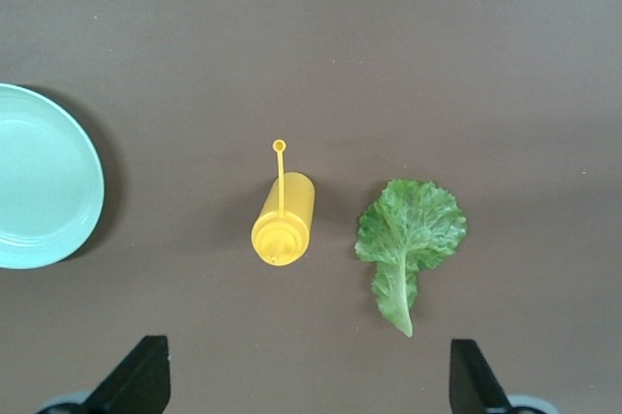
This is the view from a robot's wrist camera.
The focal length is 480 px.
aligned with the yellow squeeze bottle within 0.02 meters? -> Nope
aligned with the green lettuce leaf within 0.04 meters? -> Nope
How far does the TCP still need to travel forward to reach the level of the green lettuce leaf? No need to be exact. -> 0.36 meters
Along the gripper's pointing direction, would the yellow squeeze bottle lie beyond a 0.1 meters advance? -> Yep
